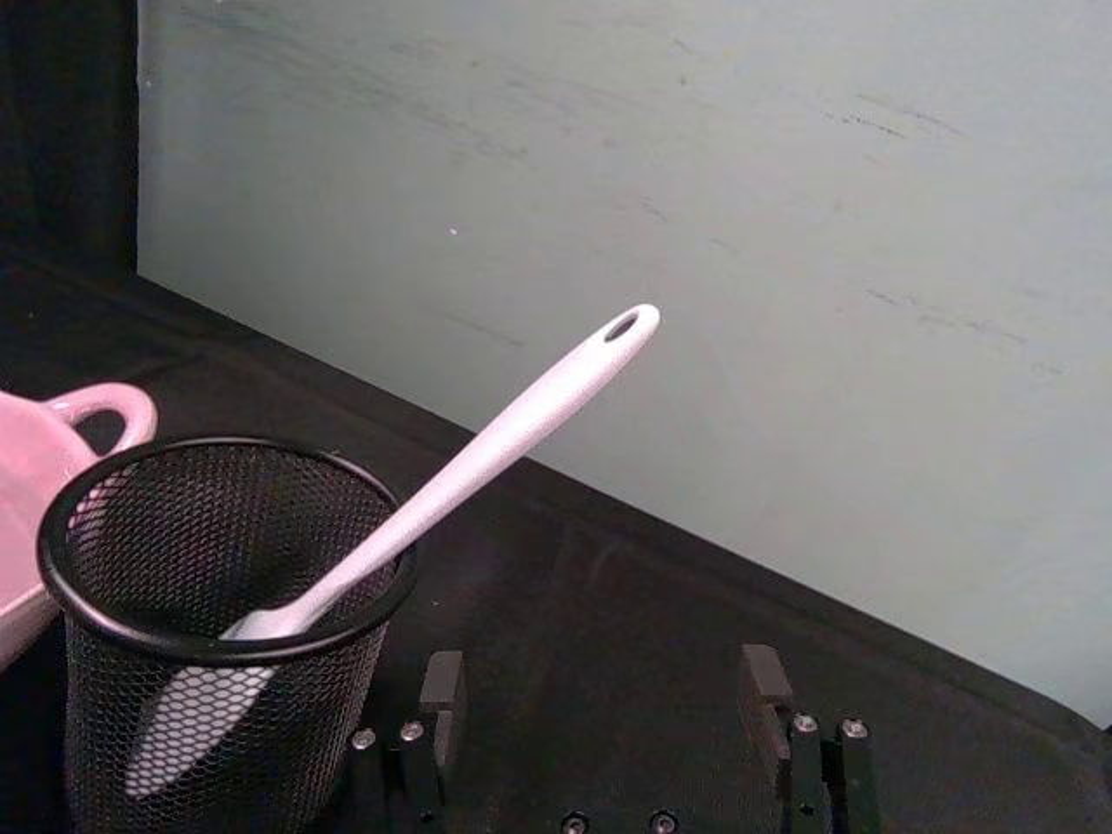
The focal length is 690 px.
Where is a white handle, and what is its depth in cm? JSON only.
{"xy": [581, 374], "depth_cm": 17.3}
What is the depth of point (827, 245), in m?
0.63
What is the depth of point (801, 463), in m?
0.72
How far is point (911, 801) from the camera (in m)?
0.31
